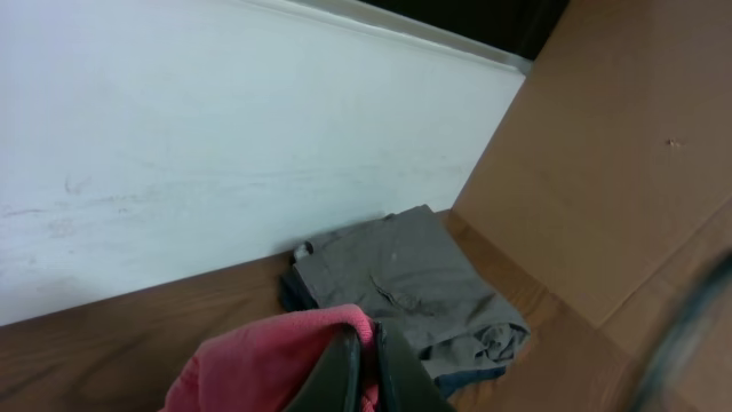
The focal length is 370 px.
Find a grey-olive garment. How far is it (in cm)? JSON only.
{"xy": [387, 264], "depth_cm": 55.3}
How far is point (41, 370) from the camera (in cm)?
35.2
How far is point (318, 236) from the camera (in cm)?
53.0
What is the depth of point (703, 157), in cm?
59.2
